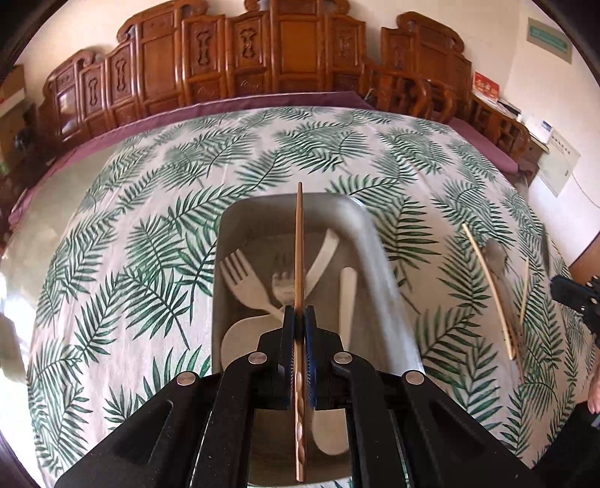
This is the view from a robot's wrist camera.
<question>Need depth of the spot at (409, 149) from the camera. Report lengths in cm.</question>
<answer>38.7 cm</answer>
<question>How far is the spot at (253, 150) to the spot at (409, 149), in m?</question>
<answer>0.299 m</answer>
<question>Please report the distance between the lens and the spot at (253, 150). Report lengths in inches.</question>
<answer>13.5 in</answer>
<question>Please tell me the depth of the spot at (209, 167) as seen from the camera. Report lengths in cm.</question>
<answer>31.4 cm</answer>
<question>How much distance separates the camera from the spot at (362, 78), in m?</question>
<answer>0.891 m</answer>
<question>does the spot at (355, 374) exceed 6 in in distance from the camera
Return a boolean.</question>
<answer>false</answer>
